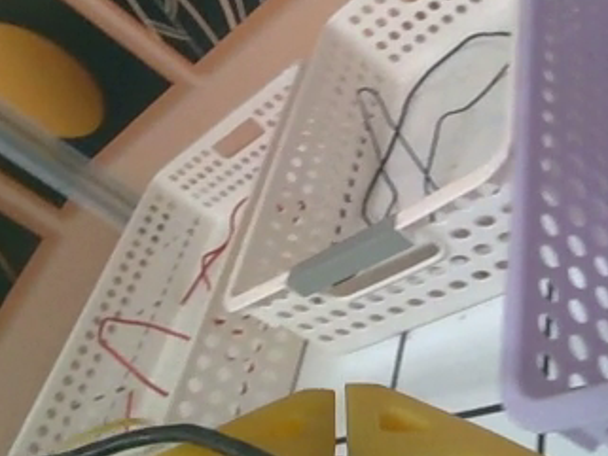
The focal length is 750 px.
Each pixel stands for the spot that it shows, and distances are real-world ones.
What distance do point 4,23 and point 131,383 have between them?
0.432 m

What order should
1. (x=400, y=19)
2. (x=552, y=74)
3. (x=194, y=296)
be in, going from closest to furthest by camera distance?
(x=552, y=74) < (x=400, y=19) < (x=194, y=296)

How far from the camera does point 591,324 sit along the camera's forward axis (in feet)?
0.872

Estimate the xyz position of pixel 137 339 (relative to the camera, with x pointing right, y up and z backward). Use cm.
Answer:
(-15.1, -10.0, -69.8)

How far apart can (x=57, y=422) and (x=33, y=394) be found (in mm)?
268

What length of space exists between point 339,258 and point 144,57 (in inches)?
20.68

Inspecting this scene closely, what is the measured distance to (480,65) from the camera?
528 millimetres

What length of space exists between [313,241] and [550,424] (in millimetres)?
293

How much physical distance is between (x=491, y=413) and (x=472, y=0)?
0.333 meters

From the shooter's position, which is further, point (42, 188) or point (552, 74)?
point (42, 188)

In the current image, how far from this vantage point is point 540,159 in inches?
11.60

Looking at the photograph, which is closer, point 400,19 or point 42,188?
point 400,19

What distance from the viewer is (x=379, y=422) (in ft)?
0.271

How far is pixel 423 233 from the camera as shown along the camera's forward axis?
336 mm

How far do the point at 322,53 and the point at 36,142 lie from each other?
518mm

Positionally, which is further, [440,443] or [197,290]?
[197,290]

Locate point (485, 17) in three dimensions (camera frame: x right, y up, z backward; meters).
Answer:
(0.138, 0.159, -0.550)

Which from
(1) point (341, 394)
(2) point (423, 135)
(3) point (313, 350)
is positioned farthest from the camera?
(2) point (423, 135)

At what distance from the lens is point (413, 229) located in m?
0.333

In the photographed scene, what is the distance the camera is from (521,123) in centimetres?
30.2

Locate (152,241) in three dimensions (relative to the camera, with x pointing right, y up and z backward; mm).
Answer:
(-149, -12, -748)

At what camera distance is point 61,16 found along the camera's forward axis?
79.0 centimetres

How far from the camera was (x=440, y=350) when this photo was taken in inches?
15.64
